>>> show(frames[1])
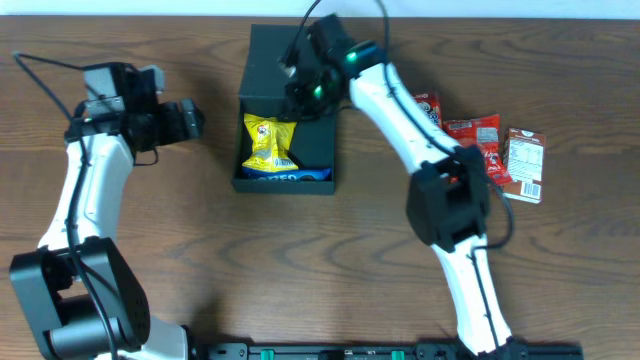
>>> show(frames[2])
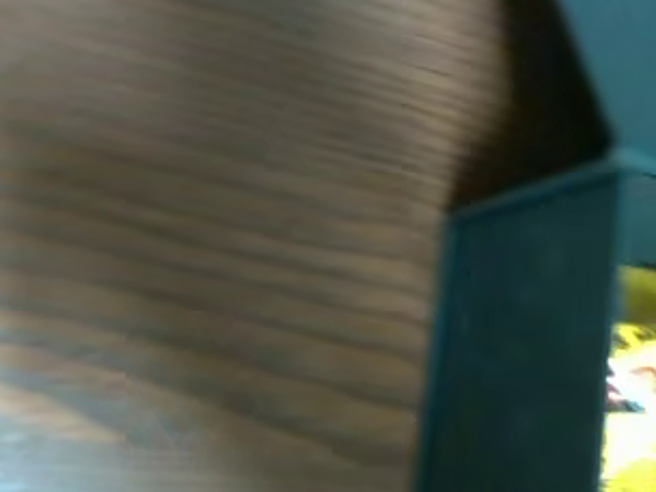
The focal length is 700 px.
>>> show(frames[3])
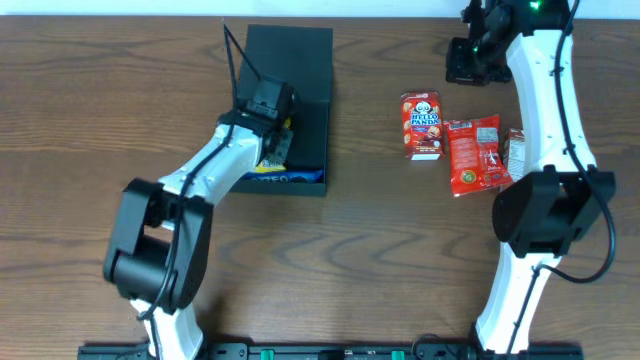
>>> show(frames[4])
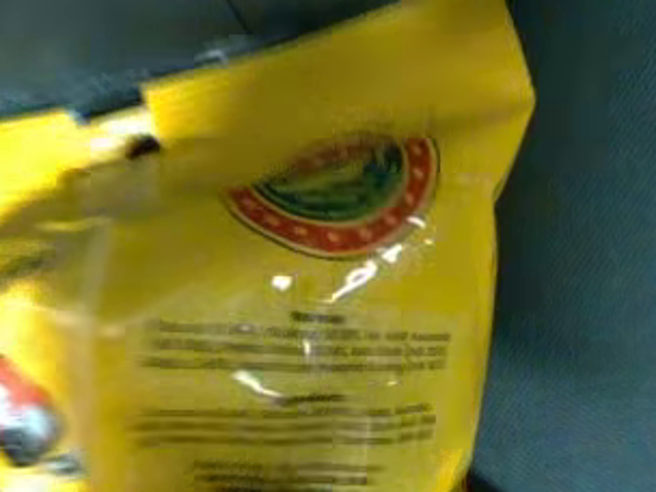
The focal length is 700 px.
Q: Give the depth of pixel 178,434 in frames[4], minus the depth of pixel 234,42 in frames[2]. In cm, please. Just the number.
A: -14.1
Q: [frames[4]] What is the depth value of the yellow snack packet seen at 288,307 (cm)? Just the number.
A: 9.3
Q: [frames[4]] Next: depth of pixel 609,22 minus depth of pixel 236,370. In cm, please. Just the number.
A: 3.2
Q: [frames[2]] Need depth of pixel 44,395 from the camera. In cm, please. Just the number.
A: 19.5
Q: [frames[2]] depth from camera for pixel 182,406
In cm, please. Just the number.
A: 21.0
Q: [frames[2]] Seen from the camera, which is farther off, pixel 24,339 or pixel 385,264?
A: pixel 385,264
